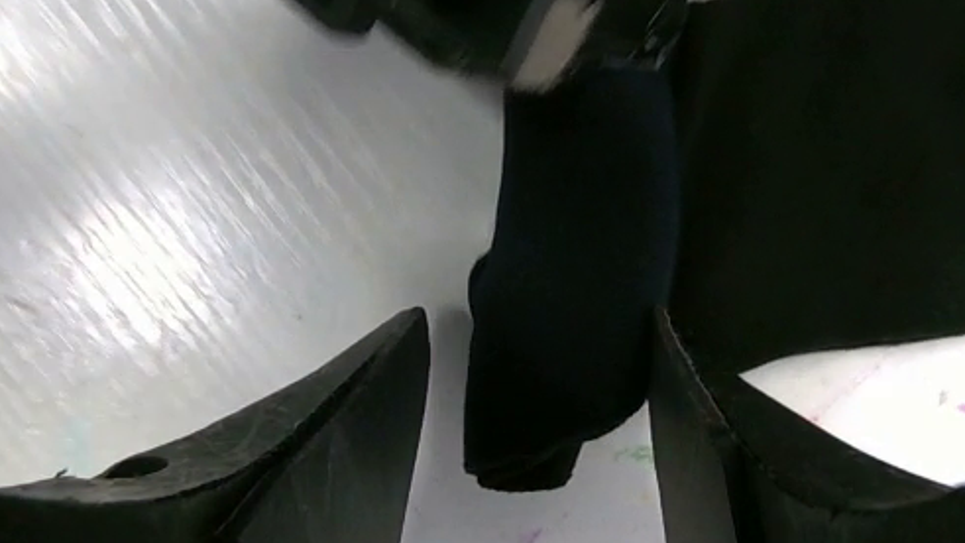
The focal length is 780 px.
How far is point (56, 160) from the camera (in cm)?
15.1
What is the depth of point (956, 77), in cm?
18.3
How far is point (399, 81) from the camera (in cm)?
16.3
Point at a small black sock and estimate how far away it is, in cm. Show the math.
Location: (570, 280)
Endpoints: (536, 490), (605, 71)
Size in the image = √((605 - 536)² + (490 - 71)²) = 425 px
Real size ≈ 8.2 cm
Depth = focal length · real size / size in the image = 780 · 8.2 / 425 = 15.0 cm
